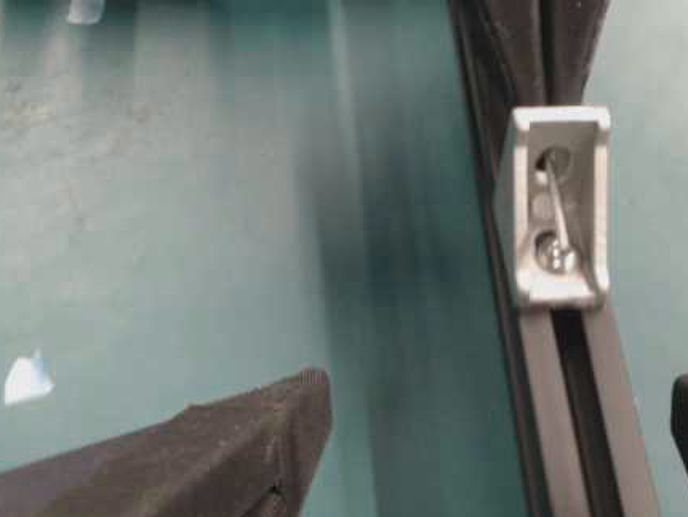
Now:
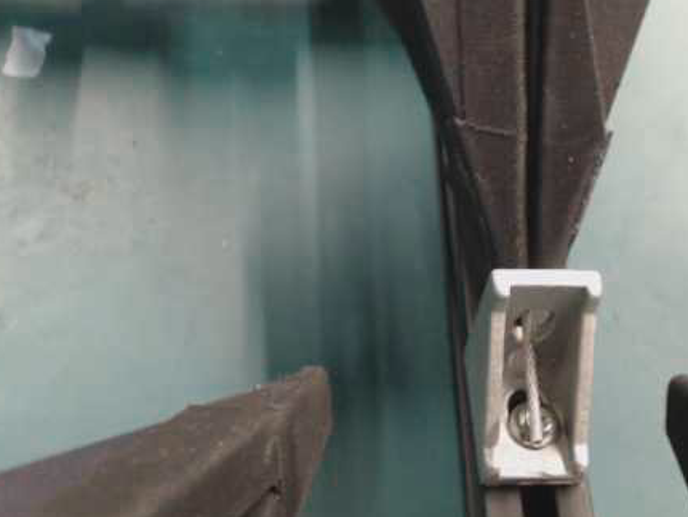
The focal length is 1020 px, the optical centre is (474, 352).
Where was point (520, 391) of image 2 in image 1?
[547, 231]
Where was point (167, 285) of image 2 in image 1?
[224, 188]
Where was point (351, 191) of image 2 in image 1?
[384, 105]
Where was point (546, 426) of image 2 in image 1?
[570, 254]
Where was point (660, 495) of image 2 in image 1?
[680, 348]
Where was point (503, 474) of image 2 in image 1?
[533, 296]
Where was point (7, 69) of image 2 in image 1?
[70, 18]
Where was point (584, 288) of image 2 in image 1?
[595, 123]
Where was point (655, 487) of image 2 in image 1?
[676, 342]
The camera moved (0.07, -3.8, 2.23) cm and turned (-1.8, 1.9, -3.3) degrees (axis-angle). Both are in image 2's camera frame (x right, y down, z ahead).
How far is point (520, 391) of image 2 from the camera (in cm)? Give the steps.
In image 1: (547, 231)
Lens distortion: small
Without the rotation = (547, 231) rotated by (1.8, -1.9, 3.3) degrees = (521, 202)
Parallax in y = 202 - 391 = -189 px
Pixels from centre = 202 - 352 = -150 px
Depth = (focal length * move down - pixels from centre * move ahead) / parallax = (1020 * (-3.8) - (-150) * 2.23) / (-189) = (-3876 - (-334.5)) / (-189) = -3541.5 / (-189) = 18.7 cm
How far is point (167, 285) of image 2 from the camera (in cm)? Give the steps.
In image 1: (224, 188)
Lens distortion: small
Without the rotation = (224, 188) rotated by (1.8, -1.9, 3.3) degrees = (197, 138)
Parallax in y = 138 - 285 = -147 px
Pixels from centre = 138 - 352 = -214 px
Depth = (focal length * move down - pixels from centre * move ahead) / parallax = (1020 * (-3.8) - (-214) * 2.23) / (-147) = (-3876 - (-477.22)) / (-147) = -3398.78 / (-147) = 23.1 cm
